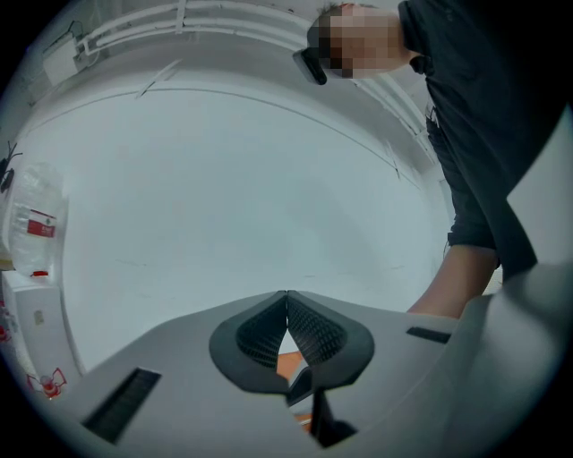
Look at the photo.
- Quick check: how far is pixel (346, 128) from pixel (304, 250) in meters?
- My estimate is 1.124 m.
- How far does pixel (226, 156) sit from pixel (395, 139) in meters?
- It's about 2.409 m.
- Between pixel (226, 156) and pixel (385, 177), which is at greater depth?
- Pixel (385, 177) is the farther one.
- How far back from the lens is pixel (395, 139) in meters?
- Close to 1.518 m.
- Of pixel (346, 128) and pixel (304, 250), is the latter farther from the camera? Write 1 for yes and 0 for no.
- 0
- Verify: pixel (187, 170) has smaller depth from the camera than pixel (386, 174). Write 1 for yes and 0 for no.
- 1
